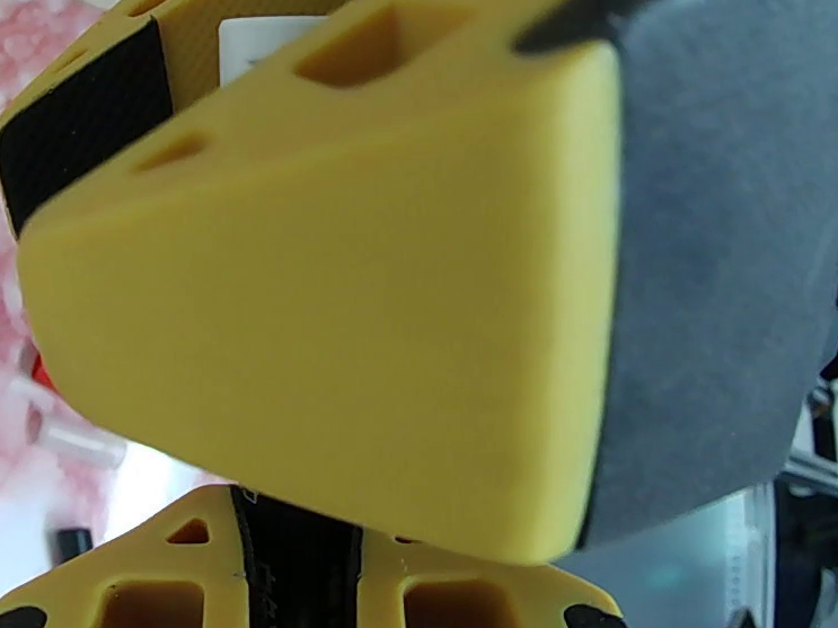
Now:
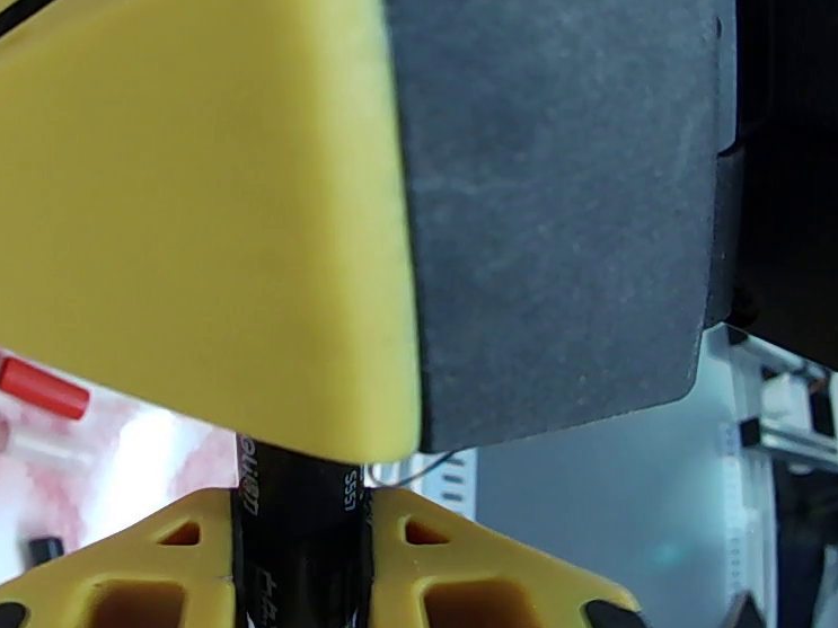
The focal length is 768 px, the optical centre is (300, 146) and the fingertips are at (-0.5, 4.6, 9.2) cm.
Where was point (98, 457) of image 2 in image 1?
[125, 450]
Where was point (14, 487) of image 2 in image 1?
[44, 477]
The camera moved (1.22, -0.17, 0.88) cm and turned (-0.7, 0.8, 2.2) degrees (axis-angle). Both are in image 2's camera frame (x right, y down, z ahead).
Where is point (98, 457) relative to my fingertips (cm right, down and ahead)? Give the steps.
Same point in image 1: (125, 450)
Lens distortion: too large to triangulate
Estimated depth ≈ 29.6 cm
Right of the camera ≈ -8.6 cm
Down from the camera ≈ 13.2 cm
From the fingertips = (right, down, depth) − fingertips = (-8.6, 13.2, 29.6) − (-0.5, 4.6, 9.2) = (-8.1, 8.6, 20.4) cm
Between the fingers? no
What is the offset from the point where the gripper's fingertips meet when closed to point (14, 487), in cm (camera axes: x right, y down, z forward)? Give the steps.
Same point in image 1: (44, 477)
Lens distortion: too large to triangulate
Estimated depth ≈ 26.9 cm
Right of the camera ≈ -11.6 cm
Down from the camera ≈ 13.8 cm
From the fingertips = (right, down, depth) − fingertips = (-11.6, 13.8, 26.9) − (-0.5, 4.6, 9.2) = (-11.1, 9.2, 17.7) cm
Between the fingers? no
